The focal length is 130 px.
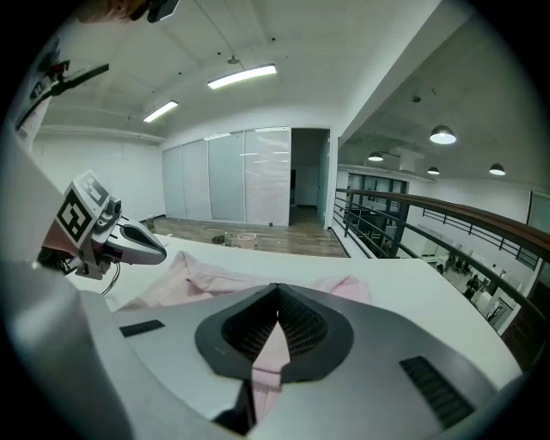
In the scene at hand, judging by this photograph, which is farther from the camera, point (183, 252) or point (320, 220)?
point (320, 220)

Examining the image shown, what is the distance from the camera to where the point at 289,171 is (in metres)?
2.789

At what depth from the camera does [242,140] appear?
8.967 ft

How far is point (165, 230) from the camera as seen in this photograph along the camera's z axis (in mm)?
2574

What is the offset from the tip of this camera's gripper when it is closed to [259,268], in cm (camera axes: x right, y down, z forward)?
(-4.5, 6.5, 21.0)

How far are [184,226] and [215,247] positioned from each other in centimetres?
338.9

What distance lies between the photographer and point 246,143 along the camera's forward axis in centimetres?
275.1

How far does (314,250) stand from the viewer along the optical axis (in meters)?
1.977

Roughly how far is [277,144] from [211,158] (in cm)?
175.7

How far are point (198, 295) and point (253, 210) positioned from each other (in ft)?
9.953

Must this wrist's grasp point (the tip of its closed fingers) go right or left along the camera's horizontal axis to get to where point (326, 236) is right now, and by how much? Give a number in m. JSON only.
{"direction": "right", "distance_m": 0.966}

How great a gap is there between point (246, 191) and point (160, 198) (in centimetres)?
333.3

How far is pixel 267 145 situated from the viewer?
2.694 m

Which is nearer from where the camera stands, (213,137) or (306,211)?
(213,137)

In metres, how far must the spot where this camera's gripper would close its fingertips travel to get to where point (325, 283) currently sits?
0.205

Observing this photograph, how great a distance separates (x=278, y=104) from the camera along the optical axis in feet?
7.655

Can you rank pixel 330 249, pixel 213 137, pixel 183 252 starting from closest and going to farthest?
pixel 183 252
pixel 330 249
pixel 213 137

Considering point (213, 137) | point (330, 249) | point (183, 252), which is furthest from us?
point (213, 137)

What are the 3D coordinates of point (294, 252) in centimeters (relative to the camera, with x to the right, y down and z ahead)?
(22.8, 45.4, 192.2)

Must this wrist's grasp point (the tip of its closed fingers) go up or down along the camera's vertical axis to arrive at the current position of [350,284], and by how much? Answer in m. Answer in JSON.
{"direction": "down", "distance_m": 0.085}

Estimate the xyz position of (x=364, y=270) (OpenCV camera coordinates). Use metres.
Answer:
(0.235, 0.132, 0.306)

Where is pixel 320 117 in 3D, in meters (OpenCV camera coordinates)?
(0.889, -2.297, 2.292)

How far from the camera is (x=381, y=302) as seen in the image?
0.662 feet

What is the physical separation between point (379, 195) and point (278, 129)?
2515 millimetres

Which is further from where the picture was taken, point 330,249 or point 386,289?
point 330,249

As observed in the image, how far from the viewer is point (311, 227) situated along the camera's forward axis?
120.47 inches

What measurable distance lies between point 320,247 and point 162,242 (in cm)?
201.9
